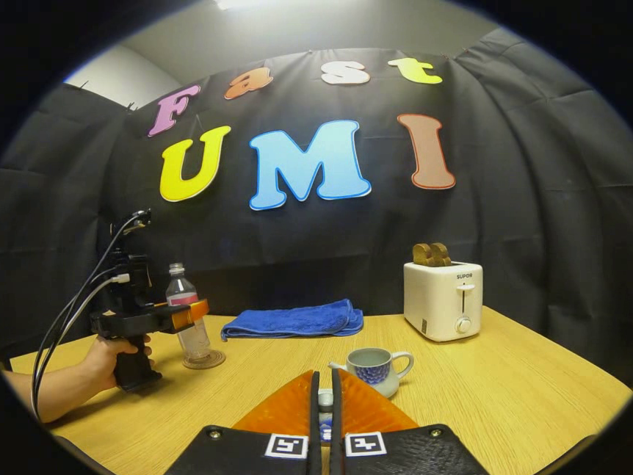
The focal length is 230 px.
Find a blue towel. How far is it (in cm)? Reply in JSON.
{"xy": [330, 320], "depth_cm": 55.2}
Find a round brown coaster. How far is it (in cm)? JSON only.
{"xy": [212, 360], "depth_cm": 39.2}
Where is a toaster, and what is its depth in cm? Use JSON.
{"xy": [440, 287], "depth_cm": 38.8}
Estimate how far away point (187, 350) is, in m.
0.37
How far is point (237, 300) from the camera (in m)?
0.70
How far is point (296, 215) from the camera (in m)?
0.64
